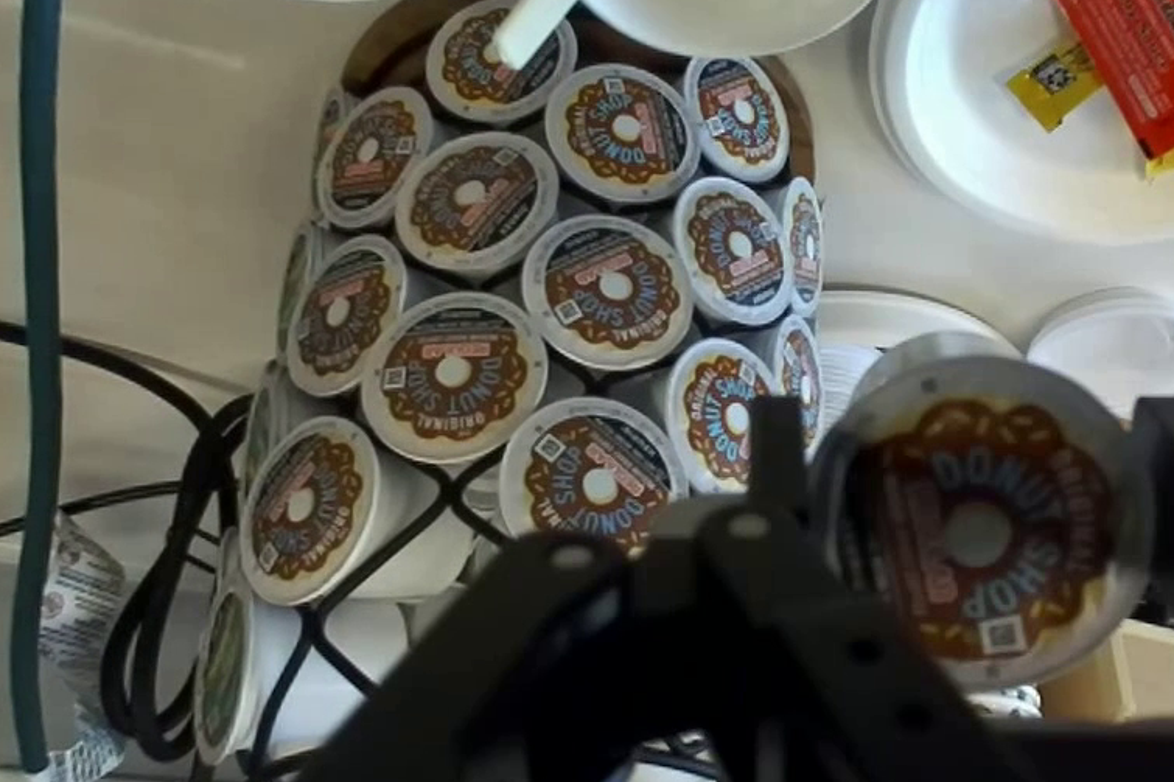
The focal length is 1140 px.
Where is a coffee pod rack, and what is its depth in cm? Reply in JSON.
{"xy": [391, 53], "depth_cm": 40.3}
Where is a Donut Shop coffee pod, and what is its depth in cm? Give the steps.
Position in the image: (728, 243)
Edges: (708, 178), (757, 325)
Span in the image = √((757 − 708)² + (325 − 178)²) = 155 px
True span ≈ 5.0 cm
Distance = focal length × true span ÷ span in the image = 1140 × 5.0 ÷ 155 = 36.8 cm
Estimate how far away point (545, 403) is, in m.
0.309
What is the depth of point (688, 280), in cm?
33.8
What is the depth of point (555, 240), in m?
0.329
